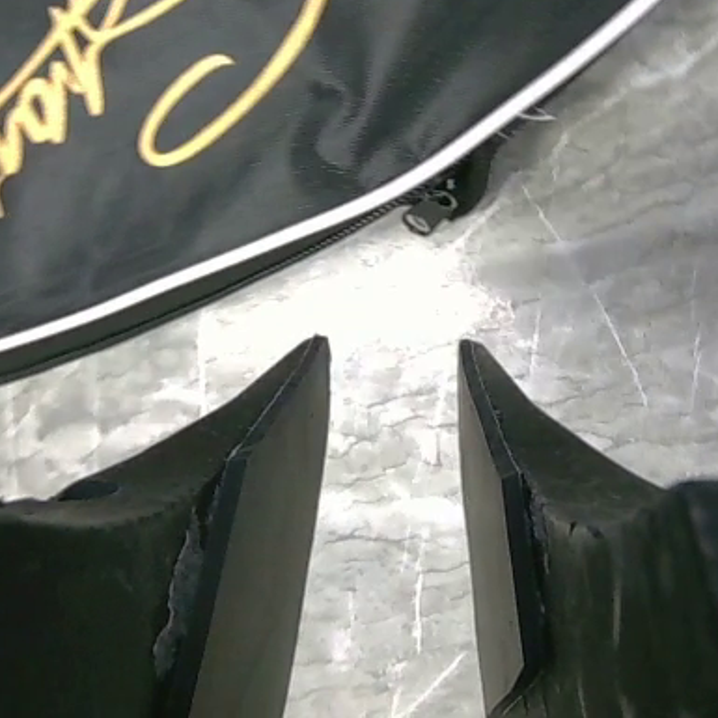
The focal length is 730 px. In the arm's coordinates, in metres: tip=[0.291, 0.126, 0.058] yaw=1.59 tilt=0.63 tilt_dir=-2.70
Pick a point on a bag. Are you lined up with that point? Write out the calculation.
Bag: pixel (127, 64)
Spot straight below the gripper: (453, 282)
Offset right in the picture ~ -0.086 m
Offset up in the picture ~ 0.056 m
Picture right, in the arm's axes = (cos(yaw), sin(yaw)) = (cos(1.59), sin(1.59)) = (-0.019, 1.000)
Picture up, in the arm's axes = (-sin(yaw), cos(yaw)) = (-1.000, -0.019)
Move = offset right * picture right + offset up * picture up = -0.086 * (-0.019, 1.000) + 0.056 * (-1.000, -0.019) = (-0.054, -0.087) m
New position = tip + move = (0.291, 0.126) + (-0.054, -0.087) = (0.237, 0.039) m
Distance to move = sqrt((-0.054)**2 + (-0.087)**2) = 0.102 m
Lined up (within 0.02 m)? 0.102 >= 0.02, so no
